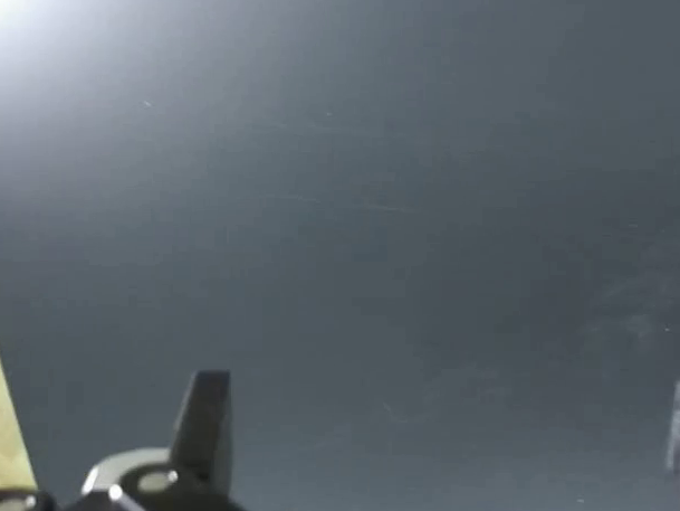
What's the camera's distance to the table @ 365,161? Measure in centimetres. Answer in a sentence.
Looking through the camera, the table @ 365,161 is about 60.8 cm away.
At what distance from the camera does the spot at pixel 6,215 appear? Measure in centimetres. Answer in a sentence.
From the look of it, the spot at pixel 6,215 is 70.6 cm from the camera.
